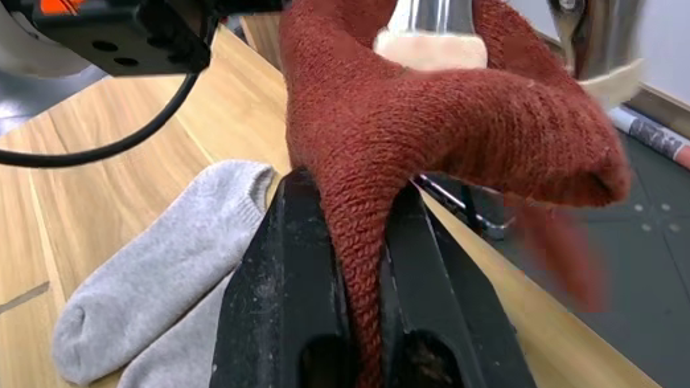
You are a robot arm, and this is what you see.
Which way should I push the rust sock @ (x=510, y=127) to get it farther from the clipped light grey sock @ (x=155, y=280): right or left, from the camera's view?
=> right
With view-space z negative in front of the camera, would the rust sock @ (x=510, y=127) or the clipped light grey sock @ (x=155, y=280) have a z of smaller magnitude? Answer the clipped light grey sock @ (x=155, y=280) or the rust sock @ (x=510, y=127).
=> the rust sock
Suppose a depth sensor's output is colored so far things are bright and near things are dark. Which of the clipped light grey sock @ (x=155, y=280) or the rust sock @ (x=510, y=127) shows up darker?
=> the rust sock
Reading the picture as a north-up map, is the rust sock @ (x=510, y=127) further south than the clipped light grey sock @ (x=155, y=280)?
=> no
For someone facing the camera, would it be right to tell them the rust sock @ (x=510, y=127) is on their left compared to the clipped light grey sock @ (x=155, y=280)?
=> yes
